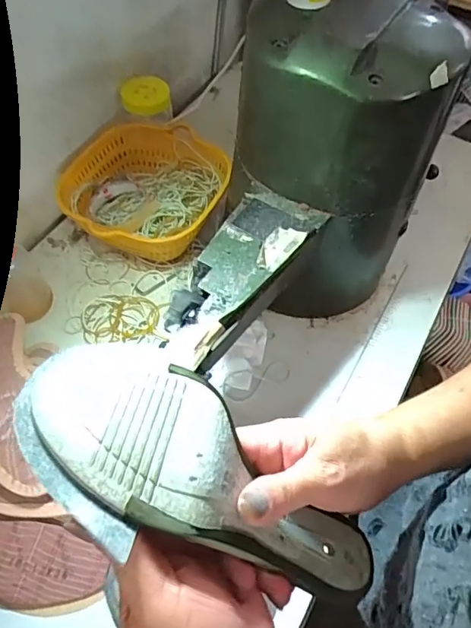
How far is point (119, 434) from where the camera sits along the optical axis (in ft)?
0.81

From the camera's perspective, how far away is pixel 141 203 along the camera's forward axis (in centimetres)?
65.7

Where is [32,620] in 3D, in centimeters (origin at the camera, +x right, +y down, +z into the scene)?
(-18.9, 28.5, 45.4)

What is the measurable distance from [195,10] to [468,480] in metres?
0.85

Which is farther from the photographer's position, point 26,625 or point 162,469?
point 26,625

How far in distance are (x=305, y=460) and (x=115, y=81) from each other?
0.61 metres

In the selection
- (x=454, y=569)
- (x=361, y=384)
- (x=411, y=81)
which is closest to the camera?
(x=454, y=569)

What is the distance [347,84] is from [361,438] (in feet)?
0.90

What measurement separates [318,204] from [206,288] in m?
0.15

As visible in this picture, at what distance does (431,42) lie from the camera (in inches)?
17.56

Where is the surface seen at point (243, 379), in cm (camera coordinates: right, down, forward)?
(1.0, 7.8, 58.5)

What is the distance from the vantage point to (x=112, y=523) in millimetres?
225

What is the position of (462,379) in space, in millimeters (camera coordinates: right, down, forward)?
(149, 43, 321)

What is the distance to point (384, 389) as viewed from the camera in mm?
591

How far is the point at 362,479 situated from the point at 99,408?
6.03 inches

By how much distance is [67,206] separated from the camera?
2.039ft

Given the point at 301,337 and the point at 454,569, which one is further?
the point at 301,337

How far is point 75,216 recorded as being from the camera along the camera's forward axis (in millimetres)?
611

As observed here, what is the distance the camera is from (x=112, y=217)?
64.9 cm

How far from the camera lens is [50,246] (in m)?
0.69

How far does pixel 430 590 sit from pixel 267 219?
33.5 cm

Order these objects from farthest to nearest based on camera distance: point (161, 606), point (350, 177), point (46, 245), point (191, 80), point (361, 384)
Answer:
point (191, 80) > point (46, 245) > point (361, 384) > point (350, 177) > point (161, 606)

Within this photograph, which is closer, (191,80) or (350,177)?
(350,177)
